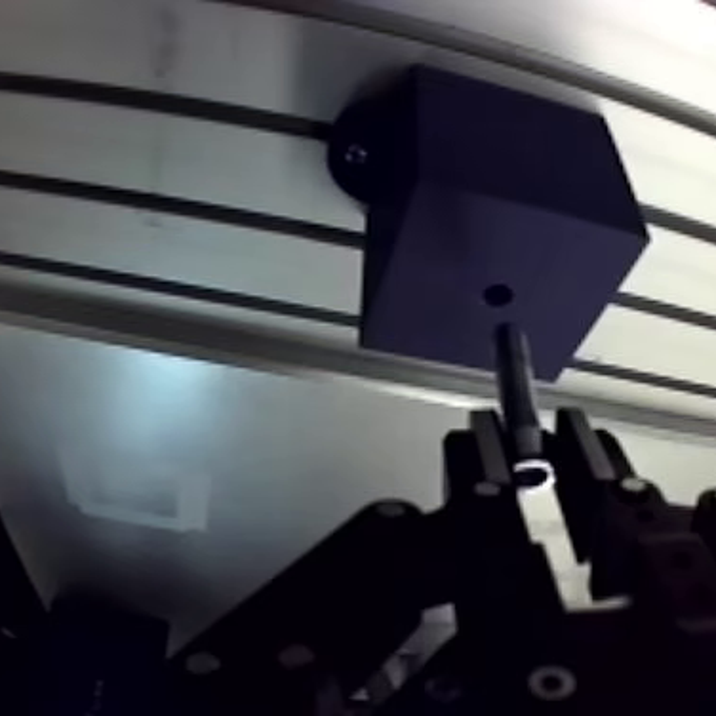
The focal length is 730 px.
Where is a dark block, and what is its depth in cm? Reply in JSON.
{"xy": [480, 168], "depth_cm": 21.0}
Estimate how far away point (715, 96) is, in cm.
24.2
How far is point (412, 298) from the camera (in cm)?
23.2
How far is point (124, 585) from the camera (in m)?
0.583
